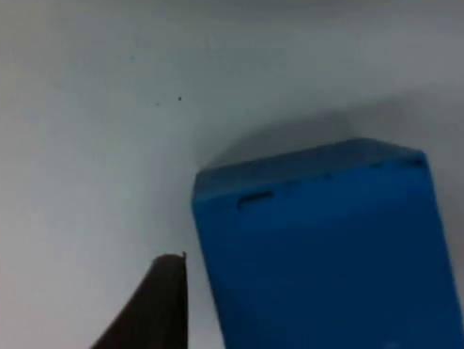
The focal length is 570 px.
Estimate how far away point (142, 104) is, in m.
0.17
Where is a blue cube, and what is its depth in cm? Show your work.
Position in the image: (329, 250)
Opposite edges: (210, 283), (444, 237)
Size in the image = √((444 − 210)² + (283 − 237)²) = 238 px
Physical size ≈ 4.9 cm
Distance = focal length × physical size / size in the image = 570 × 4.9 / 238 = 11.7 cm
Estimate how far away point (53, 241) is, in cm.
16.6
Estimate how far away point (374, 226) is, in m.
0.12
